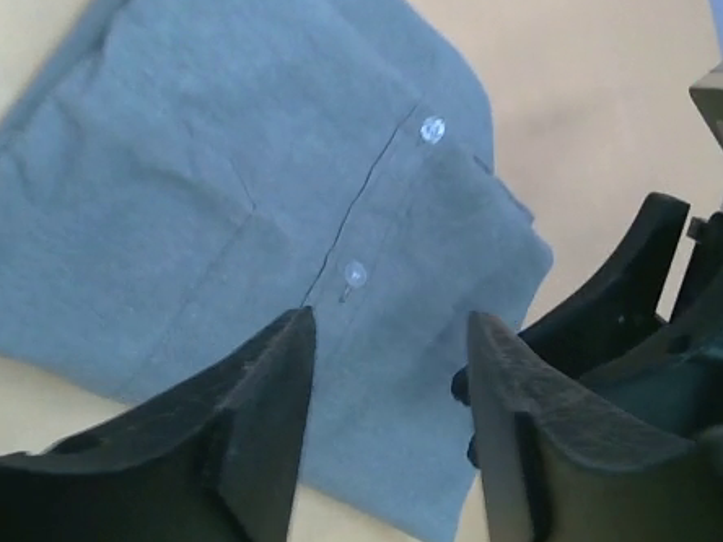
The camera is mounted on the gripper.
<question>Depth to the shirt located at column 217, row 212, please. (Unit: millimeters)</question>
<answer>The shirt located at column 217, row 212 sits about 266 mm away.</answer>
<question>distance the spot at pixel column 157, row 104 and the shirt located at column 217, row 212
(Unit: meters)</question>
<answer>Approximately 0.047 m.</answer>
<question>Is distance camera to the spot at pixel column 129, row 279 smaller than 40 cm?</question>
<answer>yes</answer>
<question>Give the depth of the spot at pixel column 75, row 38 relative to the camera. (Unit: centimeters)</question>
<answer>Somewhere near 24.6 cm.</answer>
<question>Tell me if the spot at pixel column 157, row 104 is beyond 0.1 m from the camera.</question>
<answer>yes</answer>
